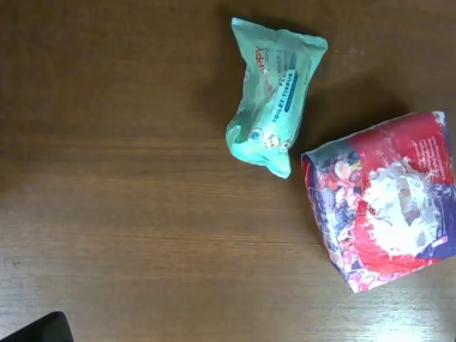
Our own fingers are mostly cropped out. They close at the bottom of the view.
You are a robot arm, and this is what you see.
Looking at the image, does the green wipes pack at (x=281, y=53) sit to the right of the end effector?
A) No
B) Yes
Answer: B
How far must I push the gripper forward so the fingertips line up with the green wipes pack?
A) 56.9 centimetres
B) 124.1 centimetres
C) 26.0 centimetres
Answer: C
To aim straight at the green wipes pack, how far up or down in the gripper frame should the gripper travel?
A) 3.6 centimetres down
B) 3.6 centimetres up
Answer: B
